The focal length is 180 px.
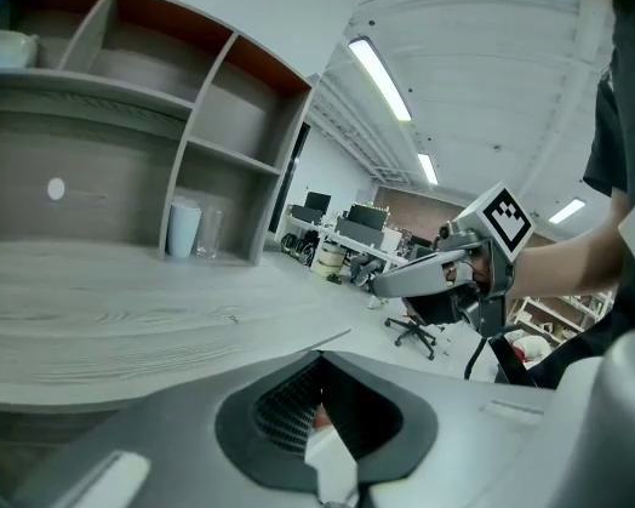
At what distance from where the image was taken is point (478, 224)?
0.492 feet

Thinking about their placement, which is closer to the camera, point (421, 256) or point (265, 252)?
point (421, 256)

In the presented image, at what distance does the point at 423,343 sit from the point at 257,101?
8.104 feet

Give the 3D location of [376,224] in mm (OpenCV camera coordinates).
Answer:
(834, -420, 2524)

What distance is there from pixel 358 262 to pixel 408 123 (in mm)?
2551

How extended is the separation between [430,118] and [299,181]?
2.715 meters

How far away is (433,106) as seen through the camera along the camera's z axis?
188.9 cm

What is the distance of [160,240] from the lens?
33.6 centimetres

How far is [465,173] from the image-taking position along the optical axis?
3.097 metres

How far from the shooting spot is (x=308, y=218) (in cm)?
336.3

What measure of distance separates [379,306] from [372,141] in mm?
3247

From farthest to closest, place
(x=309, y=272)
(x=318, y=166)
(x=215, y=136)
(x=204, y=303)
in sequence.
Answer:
(x=318, y=166), (x=309, y=272), (x=215, y=136), (x=204, y=303)

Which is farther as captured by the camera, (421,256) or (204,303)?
(421,256)

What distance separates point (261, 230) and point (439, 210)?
5.364m

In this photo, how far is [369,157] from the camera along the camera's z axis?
433.5 cm

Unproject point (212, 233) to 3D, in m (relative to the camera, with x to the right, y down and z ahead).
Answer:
(-0.283, -0.058, 0.458)

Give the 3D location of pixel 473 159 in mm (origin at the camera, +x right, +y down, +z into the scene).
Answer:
(2815, -1763, 2530)

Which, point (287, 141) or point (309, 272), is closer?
point (287, 141)

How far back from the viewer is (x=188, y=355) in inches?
6.75

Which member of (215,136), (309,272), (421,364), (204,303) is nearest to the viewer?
(204,303)

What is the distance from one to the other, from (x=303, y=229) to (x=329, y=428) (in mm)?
3879

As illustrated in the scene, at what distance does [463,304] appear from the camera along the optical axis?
17.2 centimetres

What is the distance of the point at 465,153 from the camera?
8.188 ft
